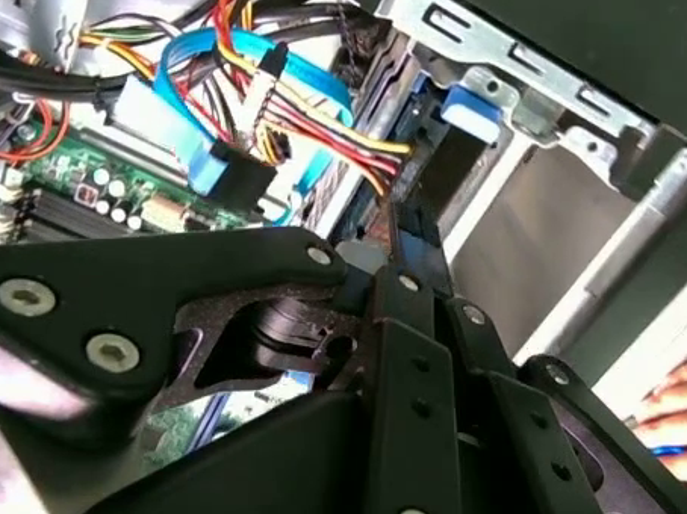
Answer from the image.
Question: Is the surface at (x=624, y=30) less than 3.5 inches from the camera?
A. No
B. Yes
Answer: A.

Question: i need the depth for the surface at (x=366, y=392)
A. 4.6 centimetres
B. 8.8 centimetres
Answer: B.

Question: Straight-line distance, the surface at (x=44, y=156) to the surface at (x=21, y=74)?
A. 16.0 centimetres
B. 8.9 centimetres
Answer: B.

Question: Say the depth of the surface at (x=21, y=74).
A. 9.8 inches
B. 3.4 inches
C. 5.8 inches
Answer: A.

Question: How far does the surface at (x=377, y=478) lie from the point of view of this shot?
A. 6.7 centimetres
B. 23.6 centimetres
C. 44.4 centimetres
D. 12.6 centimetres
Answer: A.

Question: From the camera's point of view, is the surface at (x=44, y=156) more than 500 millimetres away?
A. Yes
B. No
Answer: B.

